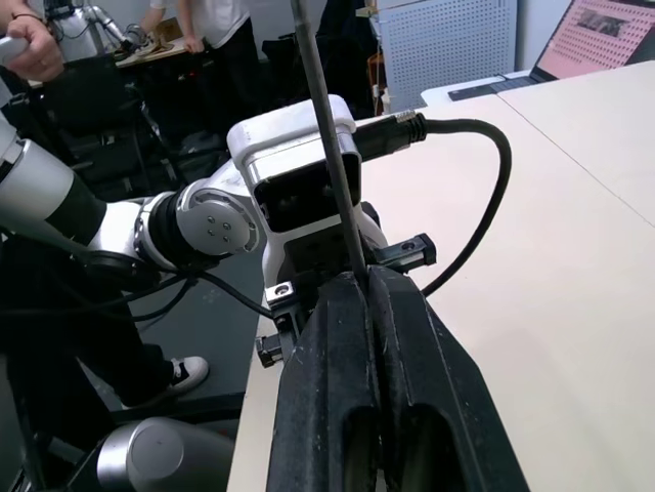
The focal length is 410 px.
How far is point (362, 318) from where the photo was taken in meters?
0.072

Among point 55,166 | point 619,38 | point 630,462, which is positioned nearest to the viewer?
point 630,462

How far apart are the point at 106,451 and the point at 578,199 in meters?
0.566

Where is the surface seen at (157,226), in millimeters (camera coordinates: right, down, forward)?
(-131, -15, 315)

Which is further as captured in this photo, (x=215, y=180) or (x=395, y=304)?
(x=215, y=180)

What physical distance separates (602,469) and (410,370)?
0.829 feet

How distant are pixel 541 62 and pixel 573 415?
42.18 inches

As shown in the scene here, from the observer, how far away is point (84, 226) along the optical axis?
324 millimetres

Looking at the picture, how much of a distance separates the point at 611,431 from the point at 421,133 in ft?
0.744

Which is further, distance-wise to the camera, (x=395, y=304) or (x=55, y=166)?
(x=55, y=166)

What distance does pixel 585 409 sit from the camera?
0.857 feet

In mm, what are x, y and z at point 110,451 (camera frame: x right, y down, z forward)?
(-219, 211, 407)

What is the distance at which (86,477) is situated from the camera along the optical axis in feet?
1.281

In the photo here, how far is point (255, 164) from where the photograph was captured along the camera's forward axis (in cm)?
14.5

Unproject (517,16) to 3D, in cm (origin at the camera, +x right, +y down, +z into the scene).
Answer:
(63.6, -74.9, 131.1)

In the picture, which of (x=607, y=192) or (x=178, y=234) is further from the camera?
(x=607, y=192)

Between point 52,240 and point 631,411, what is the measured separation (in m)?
0.435

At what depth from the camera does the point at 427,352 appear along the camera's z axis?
64 millimetres

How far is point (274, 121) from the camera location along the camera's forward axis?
0.490 ft

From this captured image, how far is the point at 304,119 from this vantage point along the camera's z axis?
0.148m

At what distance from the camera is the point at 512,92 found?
2.324ft

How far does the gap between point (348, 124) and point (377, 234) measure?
67 millimetres

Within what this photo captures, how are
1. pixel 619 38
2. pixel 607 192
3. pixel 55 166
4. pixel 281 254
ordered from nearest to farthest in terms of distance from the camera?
1. pixel 281 254
2. pixel 55 166
3. pixel 607 192
4. pixel 619 38
